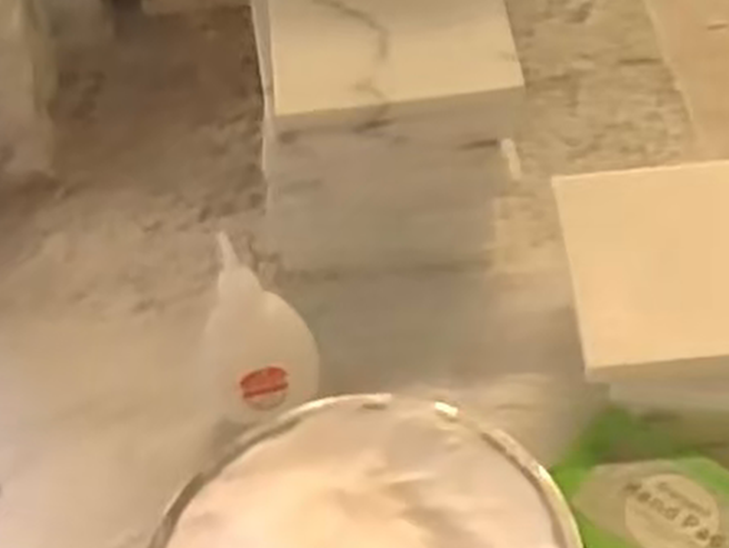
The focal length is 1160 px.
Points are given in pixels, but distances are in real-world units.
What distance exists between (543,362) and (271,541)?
0.149 metres

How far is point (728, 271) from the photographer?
1.425 feet

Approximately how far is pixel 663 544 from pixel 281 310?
0.558 feet

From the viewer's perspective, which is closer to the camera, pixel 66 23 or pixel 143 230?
pixel 143 230

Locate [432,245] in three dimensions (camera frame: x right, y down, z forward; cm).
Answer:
(3.2, -1.3, 53.0)

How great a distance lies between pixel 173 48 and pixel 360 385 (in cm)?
28.4

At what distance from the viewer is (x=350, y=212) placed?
0.515 meters

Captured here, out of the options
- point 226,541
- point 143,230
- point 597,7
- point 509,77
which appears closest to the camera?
point 226,541

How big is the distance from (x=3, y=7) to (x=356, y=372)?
0.234 m

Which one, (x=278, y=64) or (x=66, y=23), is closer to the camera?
(x=278, y=64)

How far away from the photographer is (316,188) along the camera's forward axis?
500mm

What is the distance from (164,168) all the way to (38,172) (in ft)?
0.204

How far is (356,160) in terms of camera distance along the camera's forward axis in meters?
0.484

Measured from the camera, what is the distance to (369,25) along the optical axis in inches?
19.38

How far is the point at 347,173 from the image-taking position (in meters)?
0.491

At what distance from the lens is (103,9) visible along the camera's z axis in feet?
2.228

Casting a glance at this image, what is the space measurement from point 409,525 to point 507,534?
38mm

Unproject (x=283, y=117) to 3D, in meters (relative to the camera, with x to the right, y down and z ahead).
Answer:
(-0.032, -0.061, 0.462)

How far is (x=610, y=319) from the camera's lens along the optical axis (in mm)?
431

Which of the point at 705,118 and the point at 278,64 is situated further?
the point at 705,118

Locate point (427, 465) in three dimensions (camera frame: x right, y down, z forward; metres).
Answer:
(0.023, 0.071, 0.427)

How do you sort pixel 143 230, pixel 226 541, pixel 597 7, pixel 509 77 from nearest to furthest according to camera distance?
pixel 226 541 → pixel 509 77 → pixel 143 230 → pixel 597 7

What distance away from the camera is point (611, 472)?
424mm
